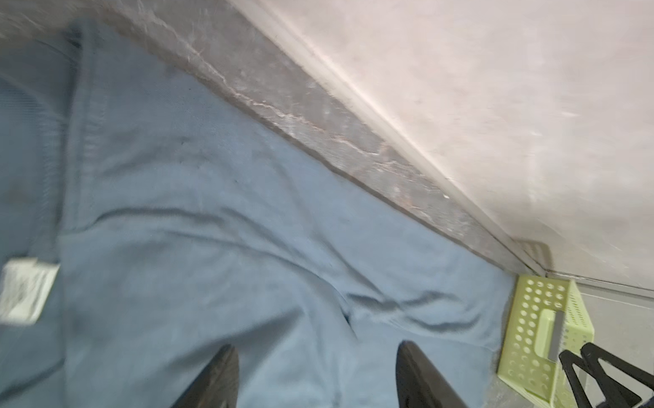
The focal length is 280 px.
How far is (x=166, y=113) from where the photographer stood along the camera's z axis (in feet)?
0.559

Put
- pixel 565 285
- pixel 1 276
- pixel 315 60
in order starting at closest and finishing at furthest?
pixel 1 276 < pixel 315 60 < pixel 565 285

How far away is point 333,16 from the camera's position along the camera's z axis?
0.221m

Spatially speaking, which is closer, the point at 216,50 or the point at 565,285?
the point at 216,50

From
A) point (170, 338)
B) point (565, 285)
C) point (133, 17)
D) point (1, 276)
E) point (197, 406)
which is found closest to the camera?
point (197, 406)

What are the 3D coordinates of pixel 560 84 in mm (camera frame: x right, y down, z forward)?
(179, -86, 222)

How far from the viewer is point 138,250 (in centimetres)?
16.5

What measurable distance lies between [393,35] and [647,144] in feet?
0.785

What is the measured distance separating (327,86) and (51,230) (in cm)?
21.2

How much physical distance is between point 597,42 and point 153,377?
343 millimetres

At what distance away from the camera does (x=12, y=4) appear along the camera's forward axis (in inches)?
5.03

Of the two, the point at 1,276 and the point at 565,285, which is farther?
the point at 565,285

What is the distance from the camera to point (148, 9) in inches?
6.39

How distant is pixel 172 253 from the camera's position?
0.177 m

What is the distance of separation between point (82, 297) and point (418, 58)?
27.6cm

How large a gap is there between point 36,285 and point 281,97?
0.596 ft

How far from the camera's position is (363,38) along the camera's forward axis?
23.3 centimetres

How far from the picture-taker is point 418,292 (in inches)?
14.05

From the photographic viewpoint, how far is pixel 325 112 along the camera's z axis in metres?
0.251

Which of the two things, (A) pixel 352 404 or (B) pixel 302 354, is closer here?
(B) pixel 302 354

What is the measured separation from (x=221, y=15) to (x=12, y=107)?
125 millimetres

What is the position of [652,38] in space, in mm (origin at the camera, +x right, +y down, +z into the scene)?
(194, -92, 173)

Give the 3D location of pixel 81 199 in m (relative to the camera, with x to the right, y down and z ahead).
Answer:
(-0.131, -0.002, 0.147)
